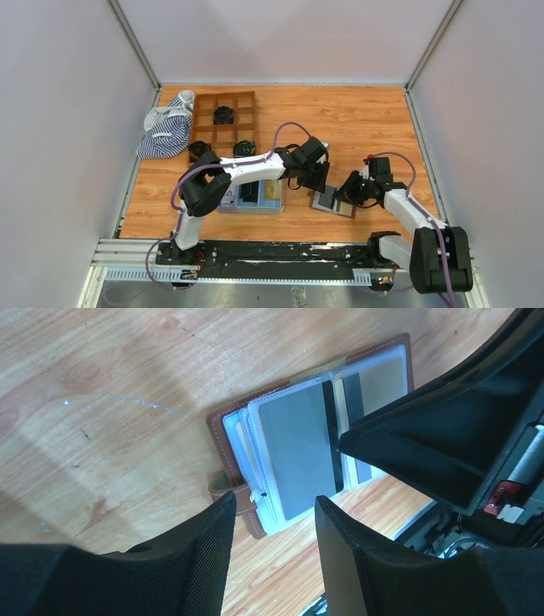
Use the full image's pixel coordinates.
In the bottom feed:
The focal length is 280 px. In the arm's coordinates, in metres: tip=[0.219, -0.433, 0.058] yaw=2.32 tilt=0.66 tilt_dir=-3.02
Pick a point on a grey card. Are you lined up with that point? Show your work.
Grey card: at (298, 452)
Spot straight below the gripper: (255, 477)
Offset right in the picture: about 0.030 m
Offset up in the picture: about 0.013 m
Picture right, in the arm's axes = (cos(yaw), sin(yaw)) = (cos(2.32), sin(2.32)) = (-0.681, 0.732)
Picture up, in the arm's axes = (-sin(yaw), cos(yaw)) = (-0.732, -0.681)
Move = offset right * picture right + offset up * picture up = 0.030 * (-0.681, 0.732) + 0.013 * (-0.732, -0.681) = (-0.030, 0.013) m
Target = tip + move = (0.219, -0.433) + (-0.030, 0.013) = (0.189, -0.420) m
Distance to move = sqrt((-0.030)^2 + 0.013^2) = 0.033 m
Lined up (within 0.02 m)? 0.033 >= 0.02, so no
